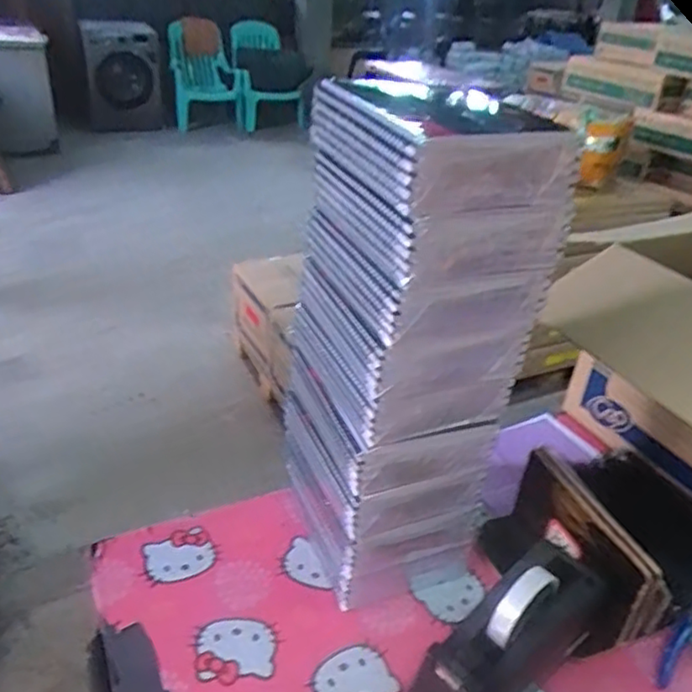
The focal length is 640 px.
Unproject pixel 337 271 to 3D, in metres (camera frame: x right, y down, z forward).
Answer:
(-0.009, -0.072, 0.623)

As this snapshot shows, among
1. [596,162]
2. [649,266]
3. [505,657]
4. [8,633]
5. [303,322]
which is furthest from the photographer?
[596,162]

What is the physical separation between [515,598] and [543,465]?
21.6 cm

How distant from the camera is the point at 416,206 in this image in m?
0.482

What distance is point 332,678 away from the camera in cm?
64.2

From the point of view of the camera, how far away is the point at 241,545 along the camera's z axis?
0.779m

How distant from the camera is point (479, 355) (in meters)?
0.592

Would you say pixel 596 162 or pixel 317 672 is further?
pixel 596 162

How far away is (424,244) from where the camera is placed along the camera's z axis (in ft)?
1.643

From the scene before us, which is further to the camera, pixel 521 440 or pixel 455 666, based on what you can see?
pixel 521 440

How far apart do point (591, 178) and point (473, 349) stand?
7.755 feet

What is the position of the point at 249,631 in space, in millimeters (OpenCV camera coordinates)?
(-103, 302, 681)

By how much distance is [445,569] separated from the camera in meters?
0.747

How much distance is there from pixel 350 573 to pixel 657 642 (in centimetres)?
34.3

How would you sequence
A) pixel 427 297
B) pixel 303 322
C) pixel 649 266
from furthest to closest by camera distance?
1. pixel 649 266
2. pixel 303 322
3. pixel 427 297

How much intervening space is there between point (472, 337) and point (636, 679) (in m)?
0.410

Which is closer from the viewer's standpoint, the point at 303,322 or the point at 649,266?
the point at 303,322

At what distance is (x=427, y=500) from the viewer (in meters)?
0.668

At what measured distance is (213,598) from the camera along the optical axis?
2.341 ft

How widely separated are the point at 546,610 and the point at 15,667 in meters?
1.453

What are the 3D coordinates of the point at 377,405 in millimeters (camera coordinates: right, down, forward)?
(28, 53, 580)

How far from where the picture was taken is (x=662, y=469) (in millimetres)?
924

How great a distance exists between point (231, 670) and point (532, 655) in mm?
294
